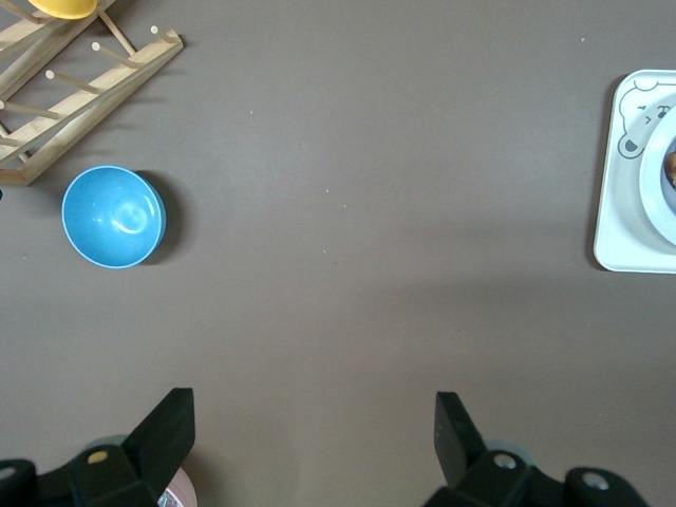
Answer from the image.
Give your best guess for how wide the blue bowl is.
a: 45.4 cm b: 24.4 cm c: 13.1 cm

c

Tell me the distance from the viewpoint to the blue bowl.
a: 21.4 cm b: 57.2 cm c: 13.0 cm d: 34.9 cm

b

